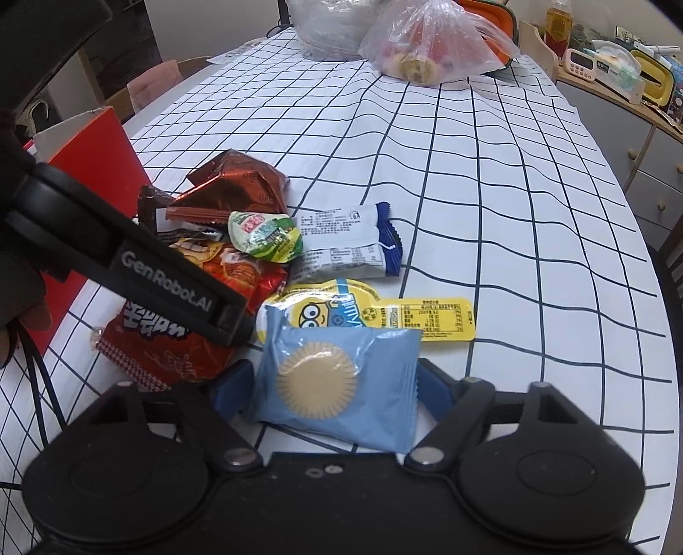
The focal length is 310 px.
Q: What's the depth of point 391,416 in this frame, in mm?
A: Approximately 136 mm.
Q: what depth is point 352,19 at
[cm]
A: Around 40.2 cm.
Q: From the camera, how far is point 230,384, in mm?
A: Point 230,384 sits about 112 mm away.
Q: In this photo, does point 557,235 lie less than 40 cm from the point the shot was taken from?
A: yes
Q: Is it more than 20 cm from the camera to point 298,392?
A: no
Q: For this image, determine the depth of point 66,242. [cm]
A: Approximately 6.0 cm.
